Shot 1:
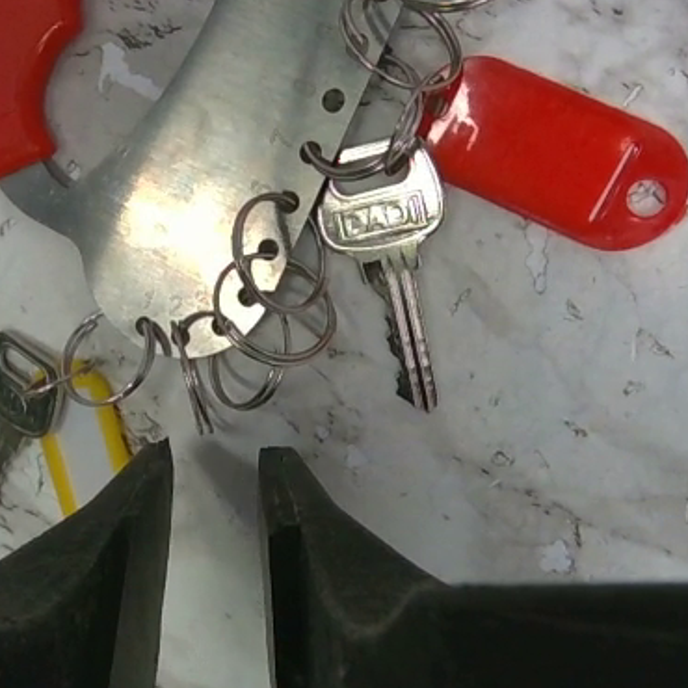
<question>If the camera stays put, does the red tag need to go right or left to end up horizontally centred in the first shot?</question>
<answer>Left.</answer>
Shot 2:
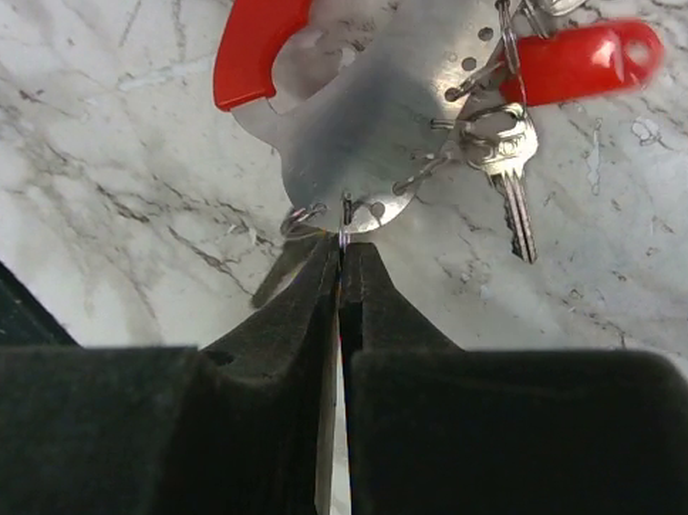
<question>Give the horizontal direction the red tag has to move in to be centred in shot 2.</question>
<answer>Left.</answer>
